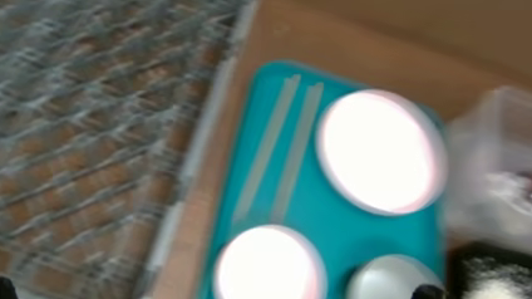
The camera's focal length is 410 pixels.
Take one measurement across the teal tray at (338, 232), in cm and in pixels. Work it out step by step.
Actual size ≈ 31.0 cm
Endpoints: (221, 203), (442, 258)
Size in the image = √((442 − 221)² + (258 − 203)²) = 228 px
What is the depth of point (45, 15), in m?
0.552
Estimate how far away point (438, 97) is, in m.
0.664
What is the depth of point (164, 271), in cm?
48.1
